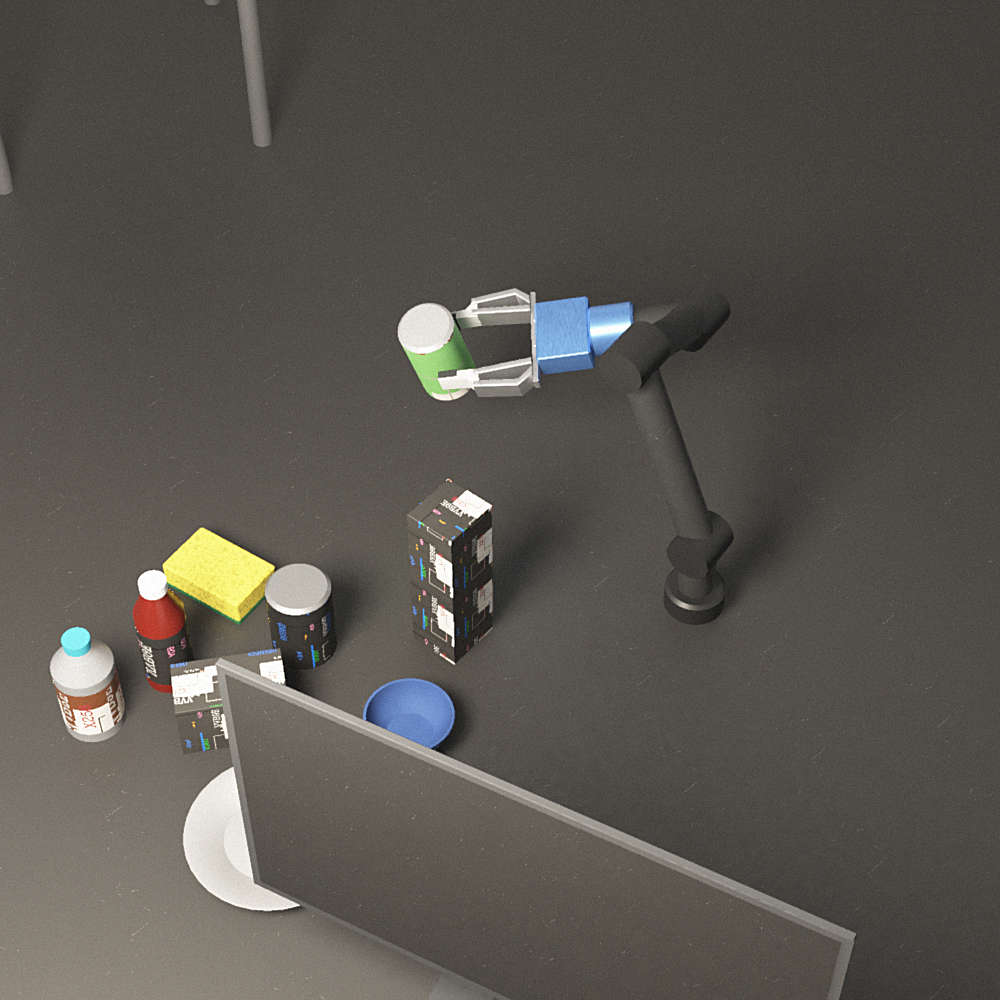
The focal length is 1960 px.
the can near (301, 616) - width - 0.2 feet
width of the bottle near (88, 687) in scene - 0.2 feet
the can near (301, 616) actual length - 0.4 feet
